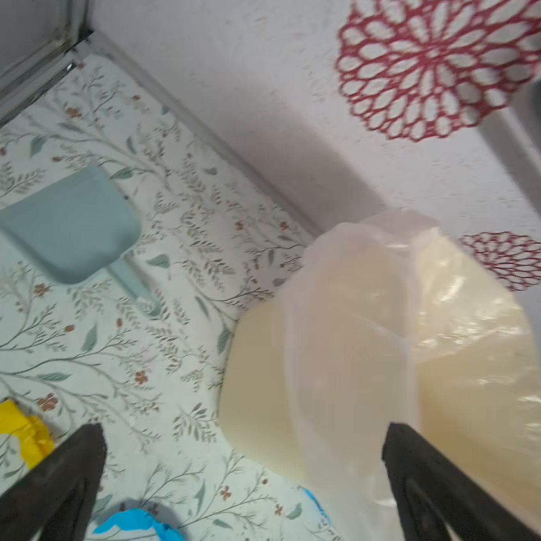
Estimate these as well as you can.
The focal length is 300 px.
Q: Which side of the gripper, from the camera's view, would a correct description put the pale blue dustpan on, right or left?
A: left
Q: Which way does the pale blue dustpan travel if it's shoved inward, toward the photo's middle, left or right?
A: right
